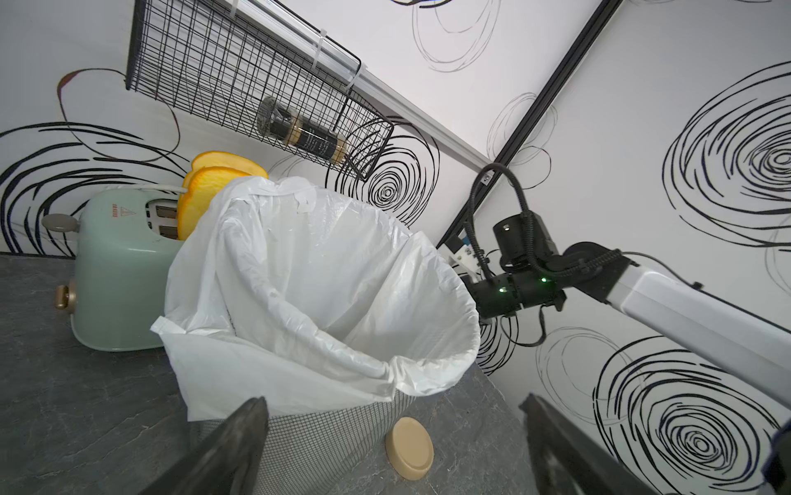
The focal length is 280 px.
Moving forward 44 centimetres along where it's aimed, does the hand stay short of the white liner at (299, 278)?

No

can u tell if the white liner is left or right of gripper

Left

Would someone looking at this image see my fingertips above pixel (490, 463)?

Yes

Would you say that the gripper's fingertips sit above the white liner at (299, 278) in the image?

No

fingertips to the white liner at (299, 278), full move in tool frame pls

Left by 12.2 centimetres, then down by 10.5 centimetres, then forward by 24.5 centimetres

